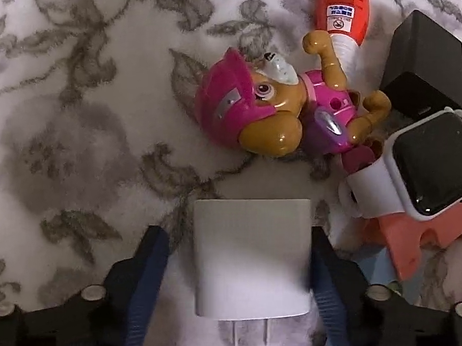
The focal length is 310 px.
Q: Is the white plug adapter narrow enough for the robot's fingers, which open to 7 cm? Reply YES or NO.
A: YES
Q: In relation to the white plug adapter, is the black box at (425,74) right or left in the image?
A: right
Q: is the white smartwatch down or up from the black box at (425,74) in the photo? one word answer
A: down
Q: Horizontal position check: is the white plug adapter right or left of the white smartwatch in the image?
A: left
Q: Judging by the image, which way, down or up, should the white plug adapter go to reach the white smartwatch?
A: up
